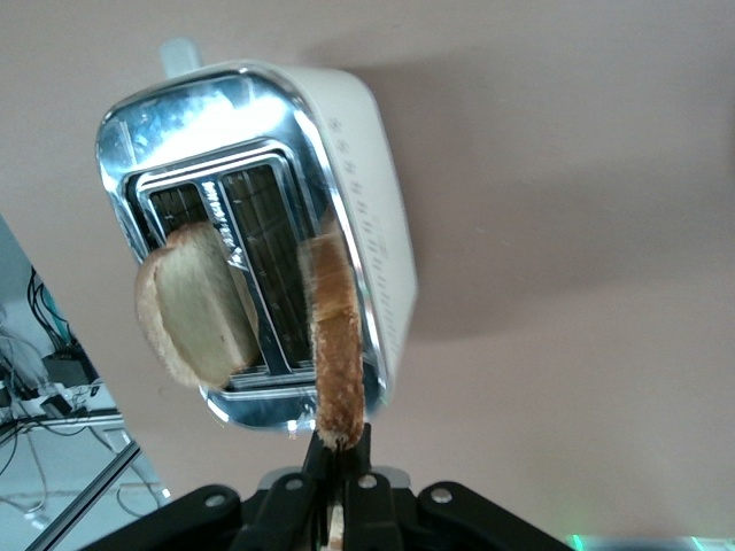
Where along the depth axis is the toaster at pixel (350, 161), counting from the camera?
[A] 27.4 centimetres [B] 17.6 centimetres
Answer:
[A]
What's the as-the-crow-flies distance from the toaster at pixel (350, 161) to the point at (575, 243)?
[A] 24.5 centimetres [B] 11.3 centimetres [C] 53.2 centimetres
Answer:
[A]
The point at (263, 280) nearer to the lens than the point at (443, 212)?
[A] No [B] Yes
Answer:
[B]
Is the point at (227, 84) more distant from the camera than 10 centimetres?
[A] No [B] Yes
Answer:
[B]
